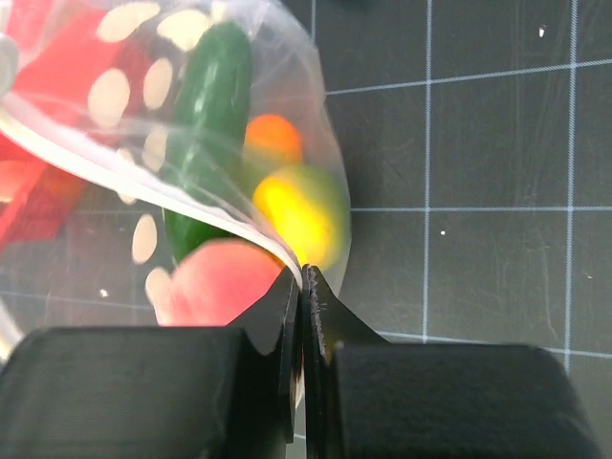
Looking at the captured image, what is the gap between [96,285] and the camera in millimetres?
444

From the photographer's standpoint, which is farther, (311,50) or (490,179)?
(311,50)

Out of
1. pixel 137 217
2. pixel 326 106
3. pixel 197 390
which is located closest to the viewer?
pixel 197 390

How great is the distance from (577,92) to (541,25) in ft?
0.194

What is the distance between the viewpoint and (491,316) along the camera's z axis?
0.980ft

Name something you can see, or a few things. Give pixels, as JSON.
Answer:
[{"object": "food", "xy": [292, 215]}]

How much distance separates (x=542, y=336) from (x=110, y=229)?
44.6 cm

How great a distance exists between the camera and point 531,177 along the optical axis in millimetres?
289

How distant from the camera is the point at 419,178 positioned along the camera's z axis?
31.8 centimetres

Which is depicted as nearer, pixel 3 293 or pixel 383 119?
pixel 383 119

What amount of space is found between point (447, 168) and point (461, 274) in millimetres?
88

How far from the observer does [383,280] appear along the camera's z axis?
328 mm

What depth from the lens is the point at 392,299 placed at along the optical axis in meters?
0.326

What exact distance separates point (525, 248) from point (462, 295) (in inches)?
2.40

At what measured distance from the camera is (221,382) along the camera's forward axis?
31 mm

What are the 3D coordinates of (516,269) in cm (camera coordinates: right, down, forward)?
(16.5, 3.2, 29.2)

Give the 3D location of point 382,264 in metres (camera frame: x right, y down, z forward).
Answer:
(0.065, 0.031, 0.328)

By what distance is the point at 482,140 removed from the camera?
30.1 centimetres
